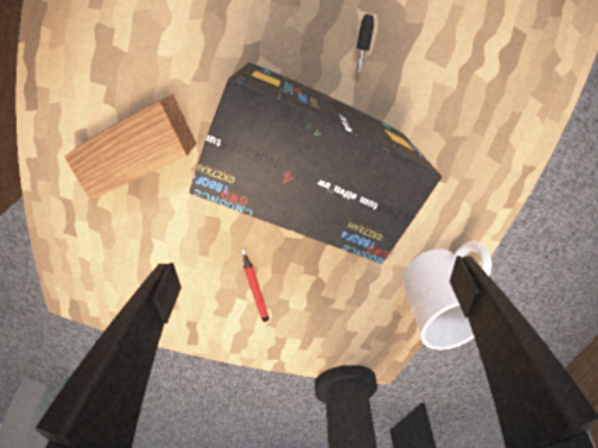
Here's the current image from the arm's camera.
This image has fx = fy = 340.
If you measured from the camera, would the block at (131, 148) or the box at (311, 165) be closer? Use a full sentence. In the depth comparison of the block at (131, 148) and the box at (311, 165), the closer one is the box.
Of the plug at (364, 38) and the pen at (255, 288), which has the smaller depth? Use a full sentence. The nearer to the camera, of the plug at (364, 38) and the pen at (255, 288), is the plug.
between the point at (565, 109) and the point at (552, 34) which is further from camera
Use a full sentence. From the camera's viewpoint, the farther of the point at (565, 109) and the point at (552, 34) is the point at (565, 109).
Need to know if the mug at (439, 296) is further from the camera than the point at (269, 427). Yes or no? no
